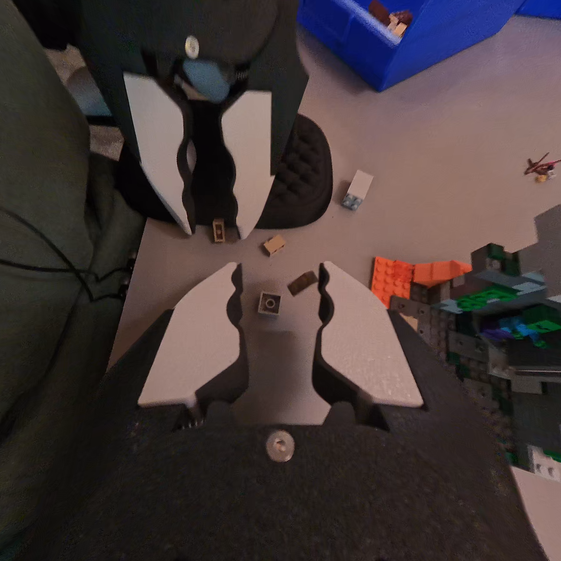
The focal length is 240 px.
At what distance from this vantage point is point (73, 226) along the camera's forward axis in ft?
0.478

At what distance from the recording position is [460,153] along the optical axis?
26.1cm

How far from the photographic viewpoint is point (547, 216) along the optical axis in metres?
0.121

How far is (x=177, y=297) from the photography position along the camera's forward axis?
17.8 centimetres

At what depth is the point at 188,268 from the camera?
186mm

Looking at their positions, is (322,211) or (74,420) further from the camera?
(322,211)

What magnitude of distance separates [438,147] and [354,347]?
11.48 inches

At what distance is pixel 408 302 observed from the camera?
0.616 ft

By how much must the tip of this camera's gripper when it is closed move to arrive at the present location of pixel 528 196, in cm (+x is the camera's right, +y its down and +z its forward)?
(26.3, -8.0, 10.6)

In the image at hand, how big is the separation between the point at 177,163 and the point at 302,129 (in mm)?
137

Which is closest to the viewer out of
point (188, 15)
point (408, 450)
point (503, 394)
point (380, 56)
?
point (408, 450)

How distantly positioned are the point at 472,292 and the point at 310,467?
164 mm

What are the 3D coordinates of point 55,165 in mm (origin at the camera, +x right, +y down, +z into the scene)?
(-133, -68, 139)

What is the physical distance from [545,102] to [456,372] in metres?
0.394

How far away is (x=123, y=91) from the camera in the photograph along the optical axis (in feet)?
0.378

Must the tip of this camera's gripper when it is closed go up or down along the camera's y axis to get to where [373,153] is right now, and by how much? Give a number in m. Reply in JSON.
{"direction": "up", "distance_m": 0.125}

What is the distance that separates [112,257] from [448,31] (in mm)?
409

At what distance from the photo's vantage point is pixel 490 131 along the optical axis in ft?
0.914

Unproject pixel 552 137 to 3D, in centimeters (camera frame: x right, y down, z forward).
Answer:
(33.0, -17.3, 28.6)

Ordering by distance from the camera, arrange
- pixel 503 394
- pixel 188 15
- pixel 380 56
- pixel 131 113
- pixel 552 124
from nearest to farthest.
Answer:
pixel 188 15, pixel 131 113, pixel 503 394, pixel 380 56, pixel 552 124

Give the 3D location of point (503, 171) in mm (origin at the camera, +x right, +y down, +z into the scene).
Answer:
(244, -119, 258)

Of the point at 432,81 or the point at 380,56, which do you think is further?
the point at 432,81

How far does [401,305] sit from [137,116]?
210 mm

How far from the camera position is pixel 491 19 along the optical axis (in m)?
0.299

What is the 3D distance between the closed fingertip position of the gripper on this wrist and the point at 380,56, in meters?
0.266

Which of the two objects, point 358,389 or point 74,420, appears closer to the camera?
point 358,389

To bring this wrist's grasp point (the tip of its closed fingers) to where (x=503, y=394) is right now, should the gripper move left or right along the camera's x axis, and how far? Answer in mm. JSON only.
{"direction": "right", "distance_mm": 164}
